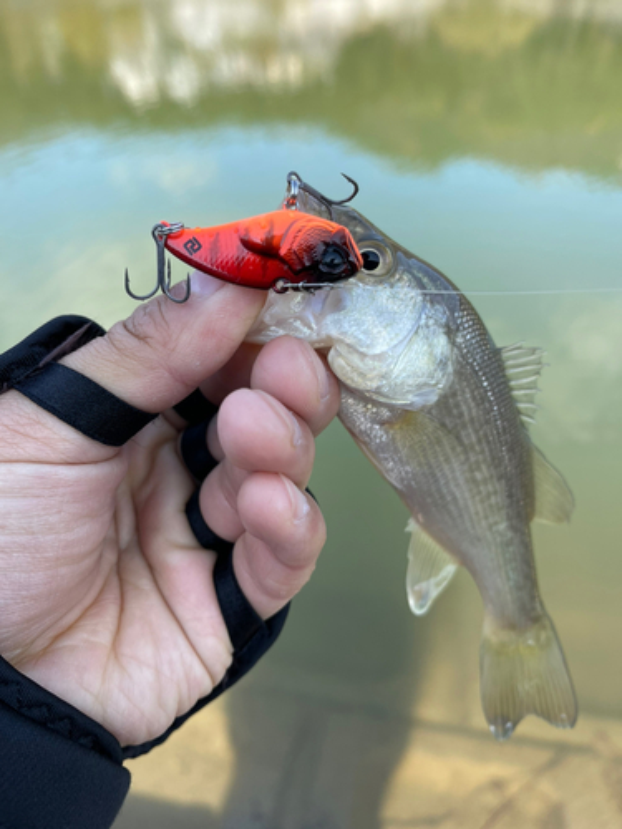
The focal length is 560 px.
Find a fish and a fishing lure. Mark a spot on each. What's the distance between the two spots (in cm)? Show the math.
Fish: at (443, 448), depth ≈ 17.4 cm
Fishing lure: at (259, 252), depth ≈ 12.1 cm
Difference across the image ≈ 6.9 cm
Depth difference = 17.4 - 12.1 = 5.3 cm
Straight-line distance = sqrt(difference across the image^2 + depth difference^2) = sqrt(6.9^2 + 5.3^2) = 8.7 cm
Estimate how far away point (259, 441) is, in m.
0.139
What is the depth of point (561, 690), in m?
0.191
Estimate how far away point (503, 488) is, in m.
0.180
